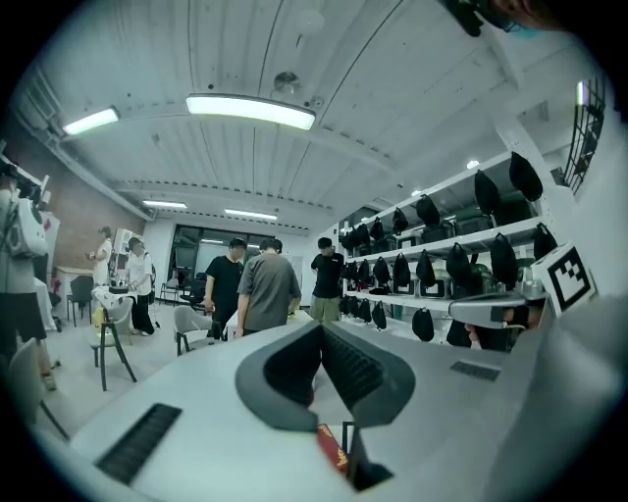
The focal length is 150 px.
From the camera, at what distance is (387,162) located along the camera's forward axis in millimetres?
1801

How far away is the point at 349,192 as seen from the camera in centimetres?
286.0

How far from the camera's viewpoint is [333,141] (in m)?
1.491

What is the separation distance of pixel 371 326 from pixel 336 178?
234.5 centimetres

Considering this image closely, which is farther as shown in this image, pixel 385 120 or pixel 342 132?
pixel 342 132

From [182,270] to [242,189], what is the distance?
127.20 inches

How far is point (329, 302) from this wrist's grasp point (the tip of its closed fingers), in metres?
2.120

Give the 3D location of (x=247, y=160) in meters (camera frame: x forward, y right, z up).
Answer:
(1.992, -1.092, 1.397)

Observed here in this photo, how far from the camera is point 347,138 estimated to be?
5.201ft

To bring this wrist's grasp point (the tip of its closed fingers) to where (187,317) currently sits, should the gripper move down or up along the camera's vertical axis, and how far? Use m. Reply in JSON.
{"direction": "down", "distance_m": 0.612}

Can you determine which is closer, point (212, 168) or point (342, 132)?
point (342, 132)

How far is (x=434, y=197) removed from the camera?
3.229 ft

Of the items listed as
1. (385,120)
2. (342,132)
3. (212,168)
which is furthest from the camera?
(212,168)

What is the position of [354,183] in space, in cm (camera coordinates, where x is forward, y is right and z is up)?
(255.2, 68.7, 120.6)

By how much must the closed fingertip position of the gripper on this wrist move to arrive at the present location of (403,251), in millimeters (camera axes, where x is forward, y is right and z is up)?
(1031, 717, 33)

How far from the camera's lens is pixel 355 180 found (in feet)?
8.118

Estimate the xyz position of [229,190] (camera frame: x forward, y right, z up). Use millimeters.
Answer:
(2786, -1897, 1260)

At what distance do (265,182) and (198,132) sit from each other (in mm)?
1419

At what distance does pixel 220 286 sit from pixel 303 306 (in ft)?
11.370

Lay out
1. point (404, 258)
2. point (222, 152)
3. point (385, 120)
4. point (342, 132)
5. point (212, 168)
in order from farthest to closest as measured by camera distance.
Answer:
point (212, 168) > point (222, 152) > point (342, 132) > point (385, 120) > point (404, 258)

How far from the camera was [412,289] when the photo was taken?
1.256 m

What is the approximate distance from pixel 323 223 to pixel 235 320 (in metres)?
3.524

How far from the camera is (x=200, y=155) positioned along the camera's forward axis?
5.681 feet

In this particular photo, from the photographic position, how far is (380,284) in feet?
4.842

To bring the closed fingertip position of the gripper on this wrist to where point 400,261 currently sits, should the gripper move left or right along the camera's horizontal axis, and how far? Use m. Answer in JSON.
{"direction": "right", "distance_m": 0.670}

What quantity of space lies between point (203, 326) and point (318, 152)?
8.463ft

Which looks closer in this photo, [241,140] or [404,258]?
[404,258]
